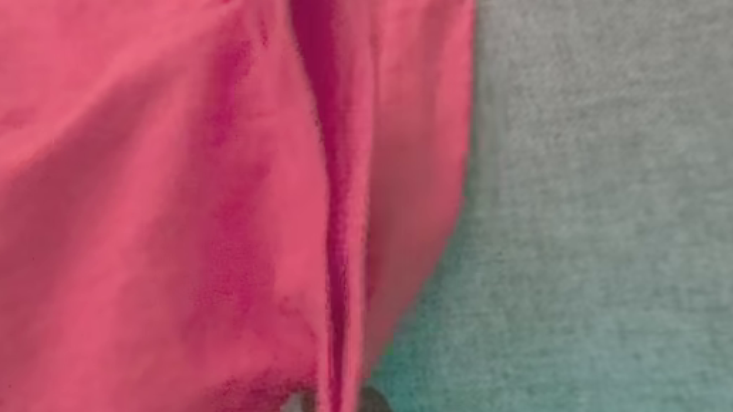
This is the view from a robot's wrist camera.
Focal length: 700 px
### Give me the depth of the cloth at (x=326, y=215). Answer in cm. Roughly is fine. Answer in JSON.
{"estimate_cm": 10}

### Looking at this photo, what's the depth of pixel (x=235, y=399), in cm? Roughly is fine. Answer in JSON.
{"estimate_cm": 10}

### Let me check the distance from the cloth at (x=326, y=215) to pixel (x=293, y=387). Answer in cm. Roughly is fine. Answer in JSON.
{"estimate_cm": 3}

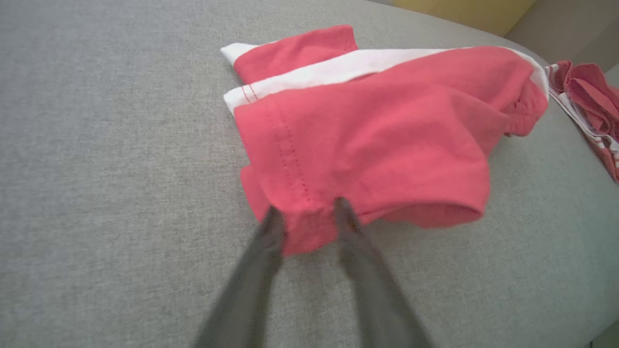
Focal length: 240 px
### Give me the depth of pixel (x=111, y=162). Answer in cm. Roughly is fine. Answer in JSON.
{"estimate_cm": 12}

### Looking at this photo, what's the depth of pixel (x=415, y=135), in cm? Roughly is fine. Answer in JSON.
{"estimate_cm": 10}

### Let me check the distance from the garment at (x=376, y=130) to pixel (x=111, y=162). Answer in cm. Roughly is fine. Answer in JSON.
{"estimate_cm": 14}

